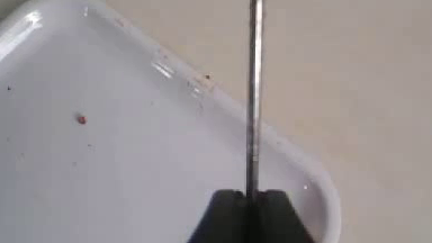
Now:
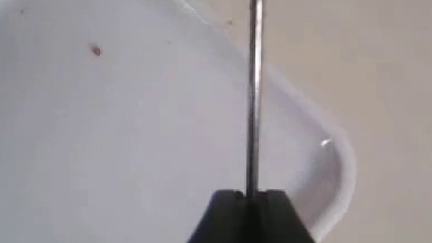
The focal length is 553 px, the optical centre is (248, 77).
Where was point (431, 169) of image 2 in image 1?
[415, 201]
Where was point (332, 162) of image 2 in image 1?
[316, 203]
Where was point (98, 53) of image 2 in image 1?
[82, 121]
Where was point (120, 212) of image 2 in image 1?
out of view
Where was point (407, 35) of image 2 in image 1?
[379, 72]
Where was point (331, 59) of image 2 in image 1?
[307, 102]
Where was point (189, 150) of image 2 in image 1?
[178, 206]
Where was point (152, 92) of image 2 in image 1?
[138, 153]
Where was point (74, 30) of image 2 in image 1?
[59, 101]
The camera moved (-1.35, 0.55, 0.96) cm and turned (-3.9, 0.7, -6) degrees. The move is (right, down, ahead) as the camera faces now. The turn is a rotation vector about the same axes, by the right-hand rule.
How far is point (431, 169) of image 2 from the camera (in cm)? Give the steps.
In image 1: (415, 201)
Lens distortion: small
Corrected for the turn = (415, 201) rotated by (3.9, -0.7, 6) degrees = (394, 178)
Parallax in x = 394 - 431 = -37 px
Pixels from centre = 394 - 248 = 146 px
Depth = (focal length * move right - pixels from centre * move ahead) / parallax = (553 * (-1.35) - 146 * 0.96) / (-37) = (-746.55 - 140.16) / (-37) = -886.71 / (-37) = 24.0 cm
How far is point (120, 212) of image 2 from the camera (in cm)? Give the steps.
In image 1: out of view, so can't triangulate
Depth ≈ 23.1 cm
